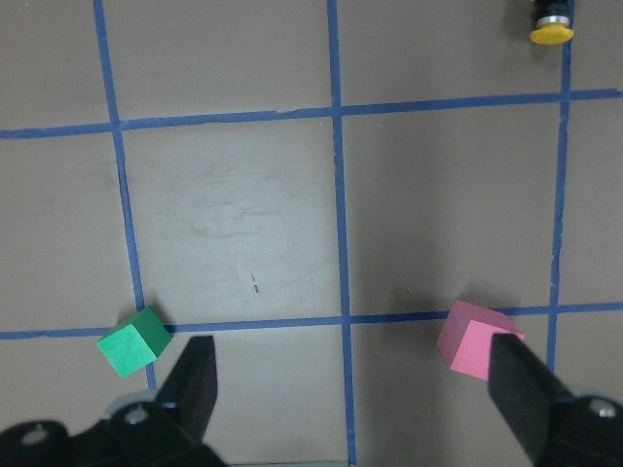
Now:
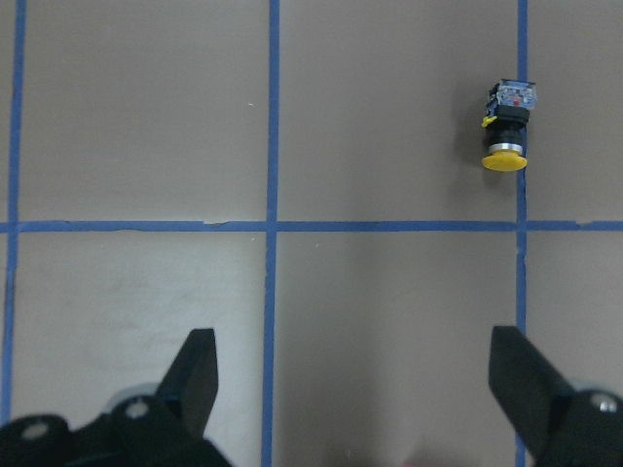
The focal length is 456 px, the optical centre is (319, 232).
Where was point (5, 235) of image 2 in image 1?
[110, 134]
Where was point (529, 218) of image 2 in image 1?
[572, 88]
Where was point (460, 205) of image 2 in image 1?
[508, 80]
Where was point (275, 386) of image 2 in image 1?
[347, 246]
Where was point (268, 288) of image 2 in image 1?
[336, 166]
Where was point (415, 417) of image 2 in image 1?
[463, 266]
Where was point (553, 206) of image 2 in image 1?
[595, 75]
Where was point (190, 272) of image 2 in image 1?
[269, 156]
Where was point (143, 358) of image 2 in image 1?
[238, 229]
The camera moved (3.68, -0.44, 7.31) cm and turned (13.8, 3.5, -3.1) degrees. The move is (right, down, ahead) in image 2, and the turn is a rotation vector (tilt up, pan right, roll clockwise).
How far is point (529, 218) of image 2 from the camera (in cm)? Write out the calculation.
Same point in image 1: (572, 88)
Lens distortion: small
With the camera's turn undone = (572, 88) rotated by (-13.8, -3.5, 3.1) degrees = (531, 217)
Disparity in x = 531 - 529 = 2 px, too small to triangulate
Depth: about 43.9 cm
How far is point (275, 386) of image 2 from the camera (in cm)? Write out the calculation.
Same point in image 1: (347, 246)
Lens distortion: small
With the camera's turn undone = (347, 246) rotated by (-13.8, -3.5, 3.1) degrees = (316, 360)
Disparity in x = 316 - 275 = 41 px
Pixels from centre = 316 - 319 = -3 px
Depth = (focal length * move right - pixels from centre * move ahead) / disparity = (456 * 3.68 - (-3) * 7.31) / 41 = (1678.08 - (-21.93)) / 41 = 1700.01 / 41 = 41.5 cm
